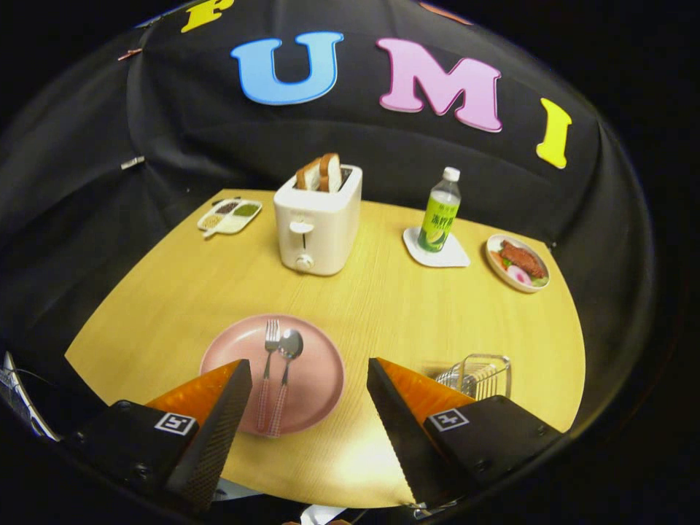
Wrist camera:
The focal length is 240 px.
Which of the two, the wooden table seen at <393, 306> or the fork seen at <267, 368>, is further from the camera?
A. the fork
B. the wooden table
B.
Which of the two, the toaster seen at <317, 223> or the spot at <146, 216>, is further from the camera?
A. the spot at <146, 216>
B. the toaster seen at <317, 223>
A.
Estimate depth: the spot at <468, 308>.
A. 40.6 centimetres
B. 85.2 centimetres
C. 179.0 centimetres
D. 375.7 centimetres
A.
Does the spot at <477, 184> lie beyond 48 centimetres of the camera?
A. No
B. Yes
B.
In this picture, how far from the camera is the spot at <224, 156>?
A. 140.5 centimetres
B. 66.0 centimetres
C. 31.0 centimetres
B.
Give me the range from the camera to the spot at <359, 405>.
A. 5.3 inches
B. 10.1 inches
B.
